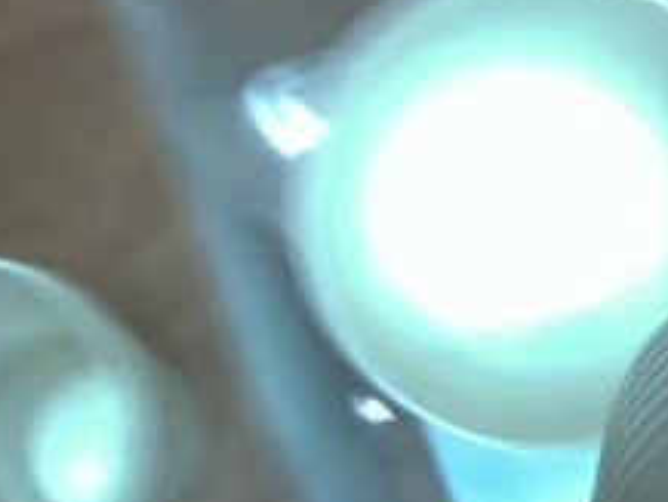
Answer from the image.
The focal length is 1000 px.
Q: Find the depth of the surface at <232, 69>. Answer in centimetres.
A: 38.8
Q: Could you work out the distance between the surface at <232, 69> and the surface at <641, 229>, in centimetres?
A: 16.8
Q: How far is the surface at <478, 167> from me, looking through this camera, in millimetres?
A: 400
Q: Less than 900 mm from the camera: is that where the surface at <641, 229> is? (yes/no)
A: yes
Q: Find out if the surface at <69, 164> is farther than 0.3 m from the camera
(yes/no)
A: yes
